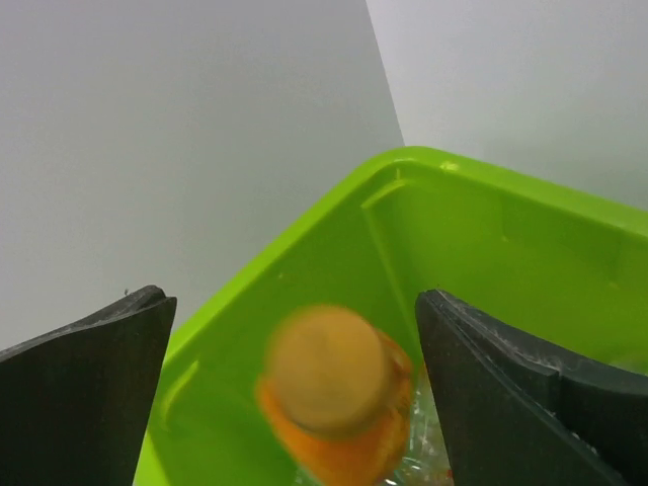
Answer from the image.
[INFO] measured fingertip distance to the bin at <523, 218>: 209 mm
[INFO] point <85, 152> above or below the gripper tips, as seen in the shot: above
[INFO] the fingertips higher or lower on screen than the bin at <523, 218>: lower
